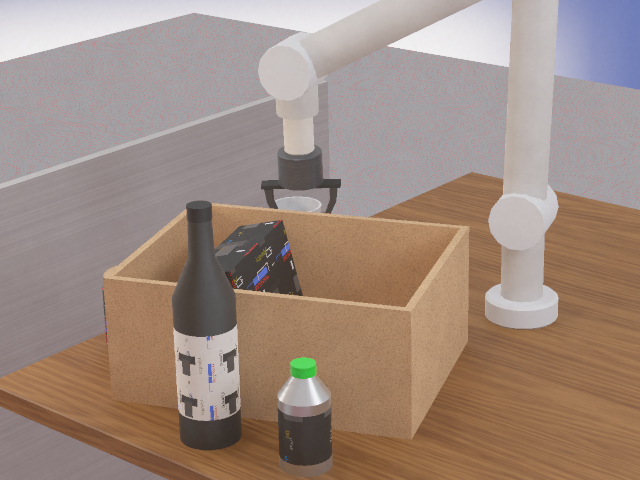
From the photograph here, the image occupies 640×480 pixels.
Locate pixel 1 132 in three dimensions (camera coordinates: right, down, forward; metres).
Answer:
(-1.297, -0.438, 6.353)

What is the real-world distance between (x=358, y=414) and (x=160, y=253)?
0.38 meters

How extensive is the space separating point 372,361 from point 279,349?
11.9cm

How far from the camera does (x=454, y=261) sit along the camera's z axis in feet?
6.68

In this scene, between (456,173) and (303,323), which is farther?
(456,173)

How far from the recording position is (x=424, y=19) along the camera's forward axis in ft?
6.91

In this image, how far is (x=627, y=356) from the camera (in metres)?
2.11

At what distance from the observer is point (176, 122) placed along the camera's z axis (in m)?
6.43

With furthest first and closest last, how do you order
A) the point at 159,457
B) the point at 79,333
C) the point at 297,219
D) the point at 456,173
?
1. the point at 456,173
2. the point at 79,333
3. the point at 297,219
4. the point at 159,457

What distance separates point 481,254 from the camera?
2.47m

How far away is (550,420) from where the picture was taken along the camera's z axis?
1937mm

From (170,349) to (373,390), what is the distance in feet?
0.88

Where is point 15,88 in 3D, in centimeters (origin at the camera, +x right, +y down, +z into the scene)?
(-136.6, -68.0, 699.9)

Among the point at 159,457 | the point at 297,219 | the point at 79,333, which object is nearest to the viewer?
the point at 159,457

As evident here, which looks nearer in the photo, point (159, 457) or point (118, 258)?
point (159, 457)

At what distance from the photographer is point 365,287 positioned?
85.53 inches

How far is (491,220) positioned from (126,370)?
547 millimetres

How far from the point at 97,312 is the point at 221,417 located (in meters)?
0.87

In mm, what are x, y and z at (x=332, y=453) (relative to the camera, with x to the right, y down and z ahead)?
(15, 256, 1869)

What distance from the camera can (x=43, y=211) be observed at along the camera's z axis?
2.55m

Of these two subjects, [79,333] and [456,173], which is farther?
[456,173]

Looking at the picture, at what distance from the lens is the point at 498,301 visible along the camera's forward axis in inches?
86.75

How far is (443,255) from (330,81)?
198.56 inches
